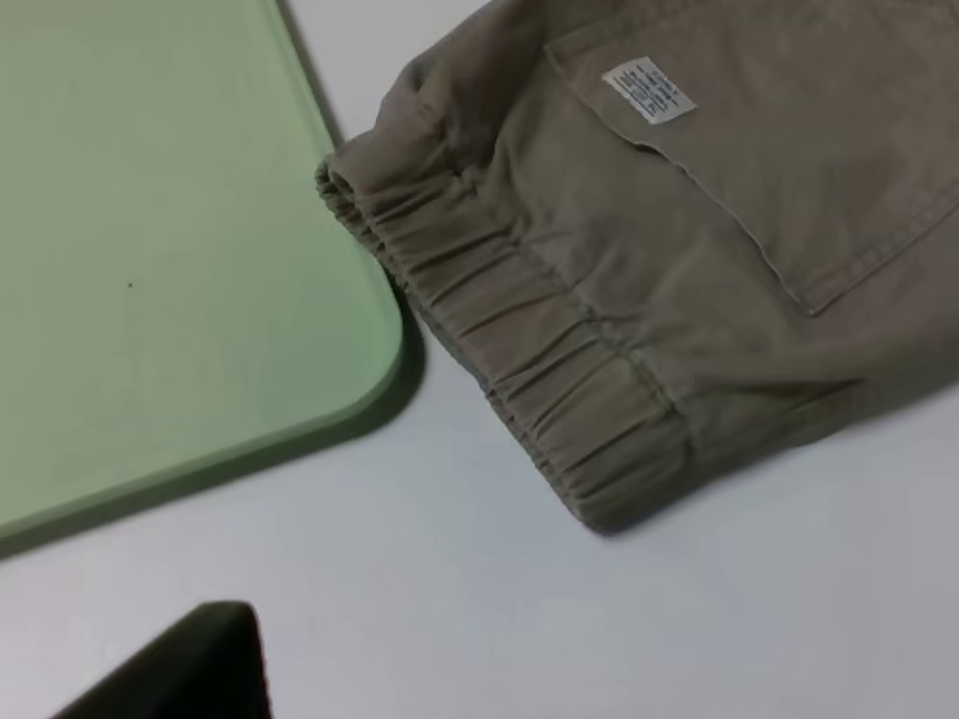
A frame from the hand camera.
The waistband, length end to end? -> The span of the waistband along its longest direction is 16.3 cm.
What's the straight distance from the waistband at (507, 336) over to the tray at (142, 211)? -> Straight-line distance, the waistband to the tray: 15.8 cm.
